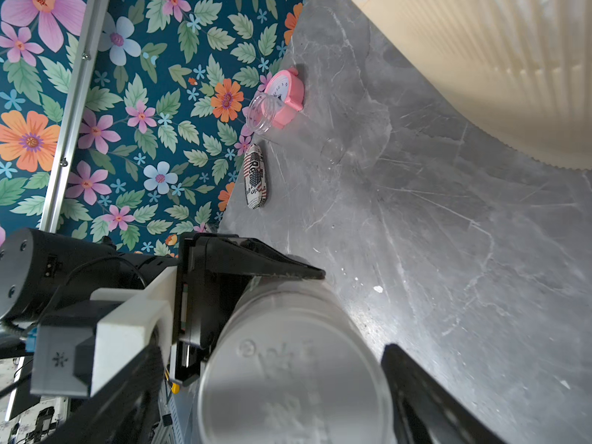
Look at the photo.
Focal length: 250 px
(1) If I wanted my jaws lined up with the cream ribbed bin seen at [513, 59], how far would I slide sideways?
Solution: Right: 0.108 m.
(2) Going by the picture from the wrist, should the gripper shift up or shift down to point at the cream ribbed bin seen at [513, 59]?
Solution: Up.
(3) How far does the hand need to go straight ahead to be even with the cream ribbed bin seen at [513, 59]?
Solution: About 0.064 m.
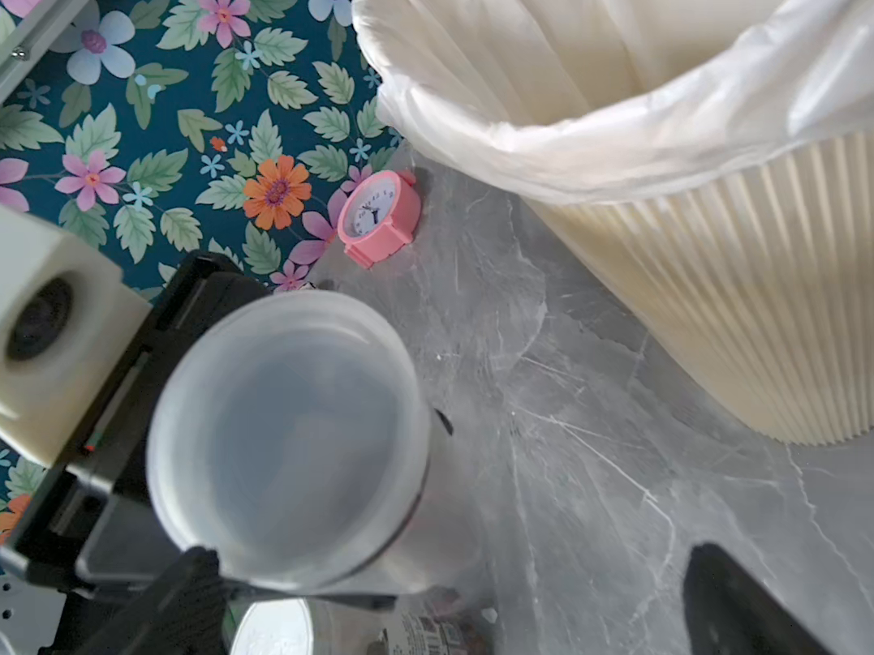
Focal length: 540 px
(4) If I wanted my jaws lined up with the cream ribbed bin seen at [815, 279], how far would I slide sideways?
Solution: Right: 0.124 m.
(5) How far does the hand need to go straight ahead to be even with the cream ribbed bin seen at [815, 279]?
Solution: About 0.099 m.
